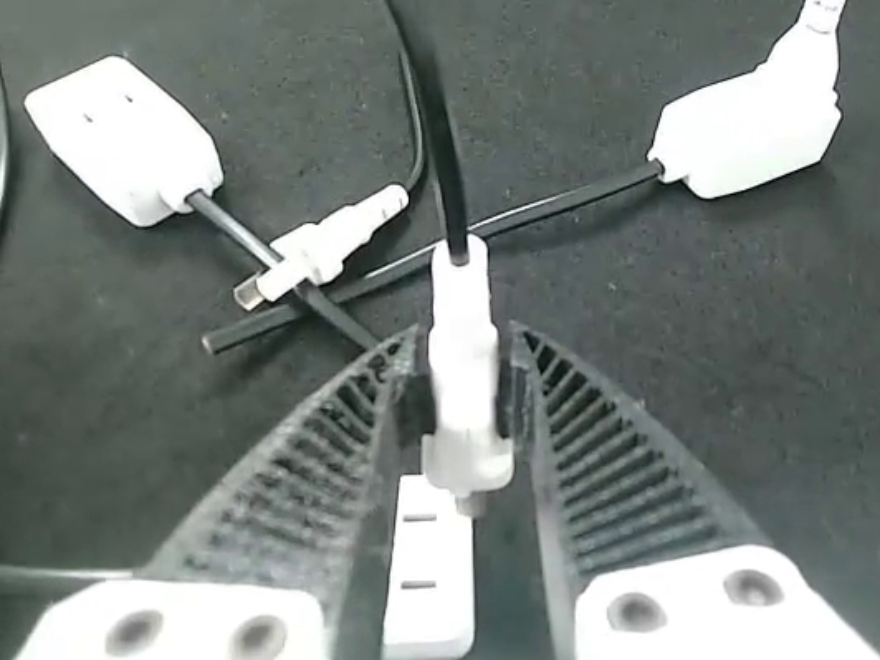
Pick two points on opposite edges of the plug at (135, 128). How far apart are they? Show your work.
True size ≈ 3.2 cm
Edges: (82, 181), (168, 96)
Size in pixels = √((168 − 82)² + (181 − 96)²) = 121 px
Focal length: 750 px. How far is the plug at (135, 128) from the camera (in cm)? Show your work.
Depth = focal length × true size / size in pixels = 750 × 3.2 / 121 = 19.8 cm
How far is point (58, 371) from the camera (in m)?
0.177
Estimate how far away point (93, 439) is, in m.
0.167
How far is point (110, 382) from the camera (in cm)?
17.6
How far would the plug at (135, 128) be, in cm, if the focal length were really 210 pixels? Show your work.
Depth = focal length × true size / size in pixels = 210 × 3.2 / 121 = 5.6 cm
